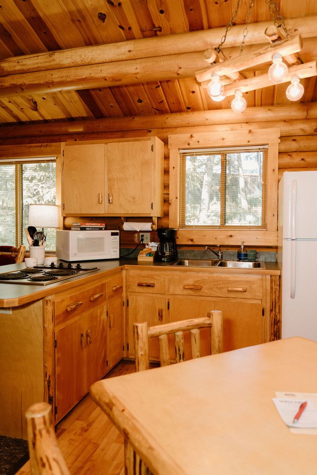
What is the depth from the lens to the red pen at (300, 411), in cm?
85.0
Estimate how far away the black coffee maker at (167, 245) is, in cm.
323.0
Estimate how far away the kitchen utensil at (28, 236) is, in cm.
282.8
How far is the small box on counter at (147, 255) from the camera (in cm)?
323.0
